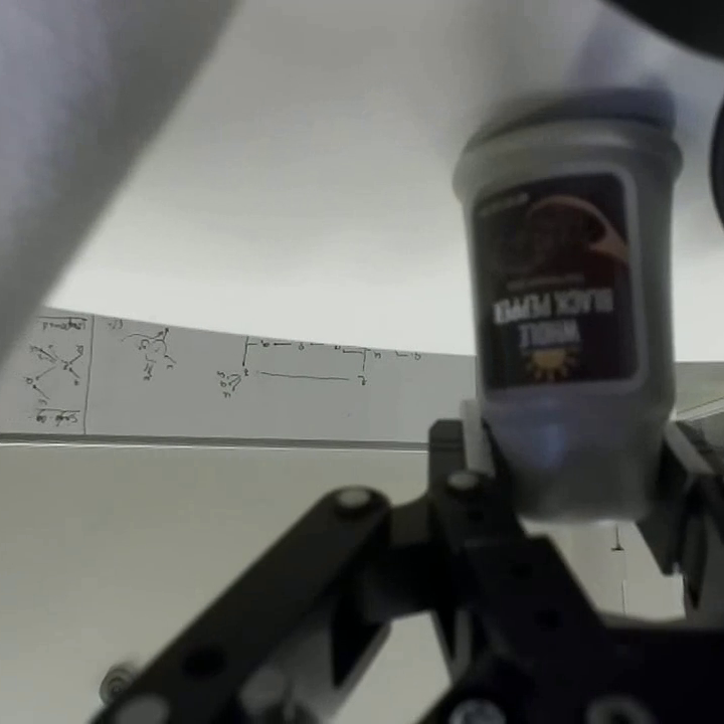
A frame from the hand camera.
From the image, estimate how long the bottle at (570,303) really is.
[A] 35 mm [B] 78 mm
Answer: [B] 78 mm
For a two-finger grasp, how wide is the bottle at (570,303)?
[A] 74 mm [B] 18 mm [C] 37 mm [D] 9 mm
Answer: [C] 37 mm
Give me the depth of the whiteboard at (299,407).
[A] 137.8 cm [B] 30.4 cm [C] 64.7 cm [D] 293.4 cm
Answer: [A] 137.8 cm
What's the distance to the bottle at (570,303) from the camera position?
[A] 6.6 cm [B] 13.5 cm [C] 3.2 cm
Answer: [B] 13.5 cm
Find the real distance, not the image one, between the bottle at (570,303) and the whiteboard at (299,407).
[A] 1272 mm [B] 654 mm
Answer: [A] 1272 mm
